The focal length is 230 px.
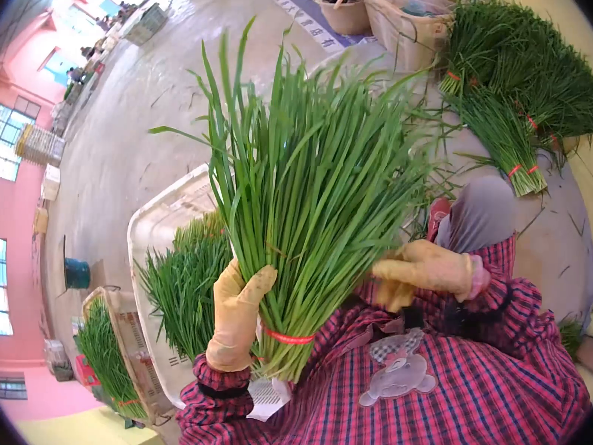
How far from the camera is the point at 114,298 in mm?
739

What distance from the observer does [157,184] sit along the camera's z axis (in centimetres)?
117.2

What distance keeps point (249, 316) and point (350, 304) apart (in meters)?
0.247

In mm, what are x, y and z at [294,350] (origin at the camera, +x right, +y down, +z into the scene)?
(-2, 165, 266)

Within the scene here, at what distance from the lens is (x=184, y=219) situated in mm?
825

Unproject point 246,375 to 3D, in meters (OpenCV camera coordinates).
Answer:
(-0.065, 0.201, 0.249)

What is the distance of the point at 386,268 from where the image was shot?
24.7 centimetres

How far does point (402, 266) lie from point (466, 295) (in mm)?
98

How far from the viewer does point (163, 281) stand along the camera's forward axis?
0.691m

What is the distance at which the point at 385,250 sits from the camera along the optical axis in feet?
0.966

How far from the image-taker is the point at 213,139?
0.240 m

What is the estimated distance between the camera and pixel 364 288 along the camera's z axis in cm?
41.9

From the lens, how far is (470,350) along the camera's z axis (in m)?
0.173

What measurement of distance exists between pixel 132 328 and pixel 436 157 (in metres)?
1.449

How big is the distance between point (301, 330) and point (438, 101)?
946 millimetres

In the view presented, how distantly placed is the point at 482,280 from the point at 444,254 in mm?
63

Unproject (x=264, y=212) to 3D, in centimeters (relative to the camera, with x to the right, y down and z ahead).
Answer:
(-3.6, -1.1, 25.7)

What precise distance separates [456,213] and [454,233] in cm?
3.6
